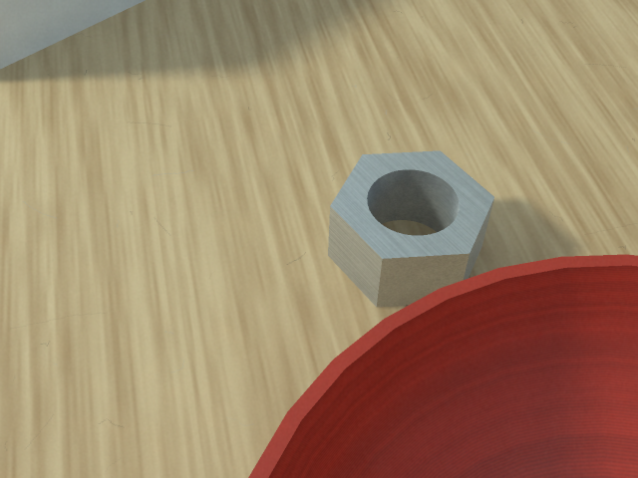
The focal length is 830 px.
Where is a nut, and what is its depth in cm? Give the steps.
Pixel: (410, 198)
Edges: (356, 285), (457, 166)
Apparent span = √((457 − 356)² + (285 − 166)²) = 156 px
Physical span ≈ 4.3 cm
Depth = focal length × physical span ÷ apparent span = 830 × 4.3 ÷ 156 = 22.9 cm
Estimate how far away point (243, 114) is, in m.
0.276
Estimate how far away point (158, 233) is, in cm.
24.0
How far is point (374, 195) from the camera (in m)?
0.231
